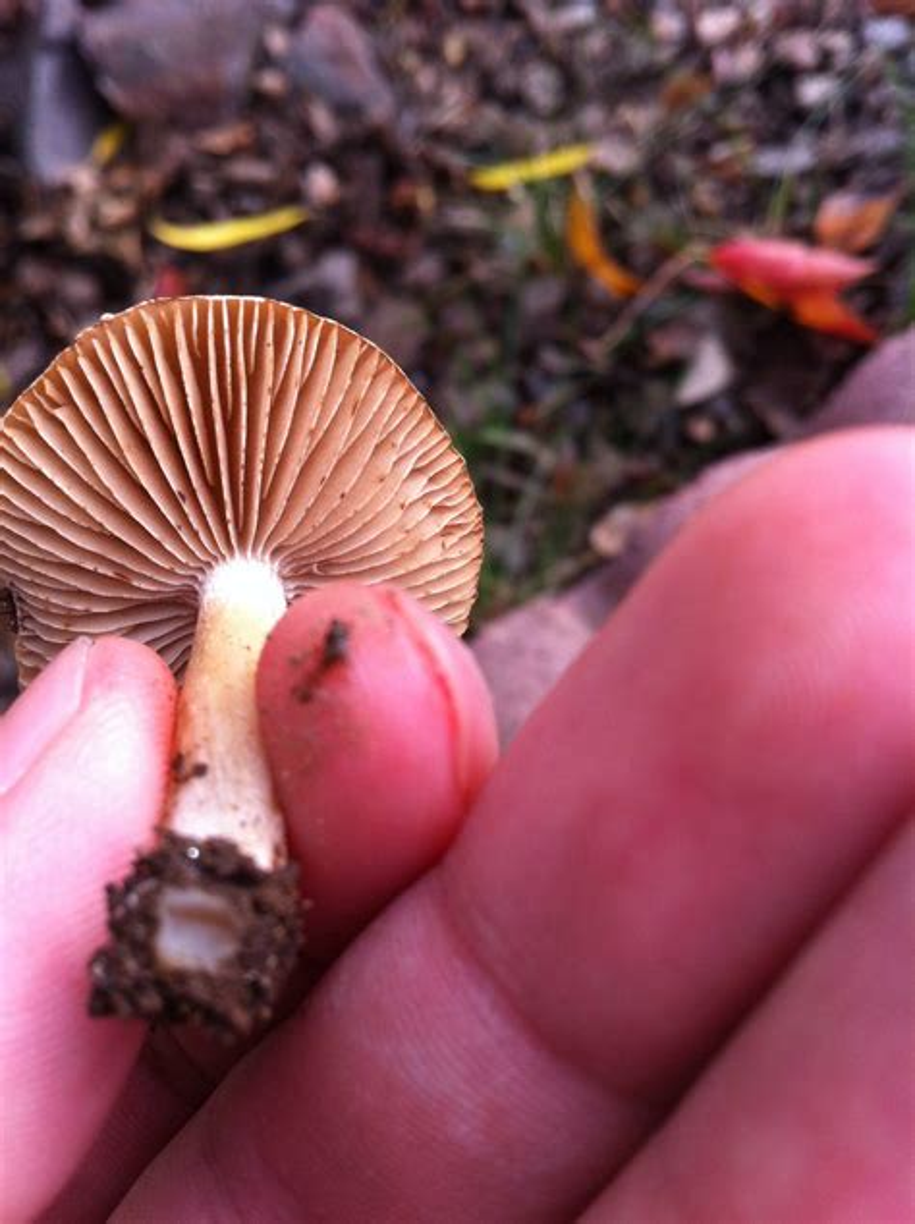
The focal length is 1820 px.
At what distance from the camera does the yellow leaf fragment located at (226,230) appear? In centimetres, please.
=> roughly 42.9cm
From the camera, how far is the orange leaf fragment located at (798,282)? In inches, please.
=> roughly 16.4in
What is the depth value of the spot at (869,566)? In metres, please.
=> roughly 0.245m
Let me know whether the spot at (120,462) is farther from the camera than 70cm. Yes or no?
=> no
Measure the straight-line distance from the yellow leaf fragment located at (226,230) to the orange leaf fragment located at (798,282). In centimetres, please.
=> roughly 13.4cm
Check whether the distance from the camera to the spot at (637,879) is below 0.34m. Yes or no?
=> yes
